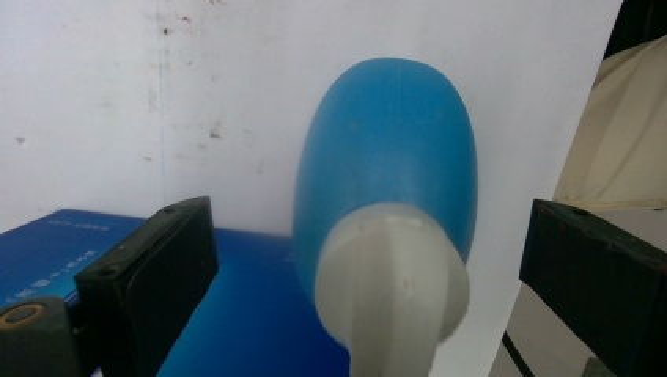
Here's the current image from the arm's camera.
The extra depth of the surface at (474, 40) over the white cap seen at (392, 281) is 165mm.
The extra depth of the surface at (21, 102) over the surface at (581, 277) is 178mm.
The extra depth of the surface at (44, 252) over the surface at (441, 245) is 150mm.
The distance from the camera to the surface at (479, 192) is 260mm.
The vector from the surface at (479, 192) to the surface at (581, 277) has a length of 193mm.
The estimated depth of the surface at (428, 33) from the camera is 230mm.
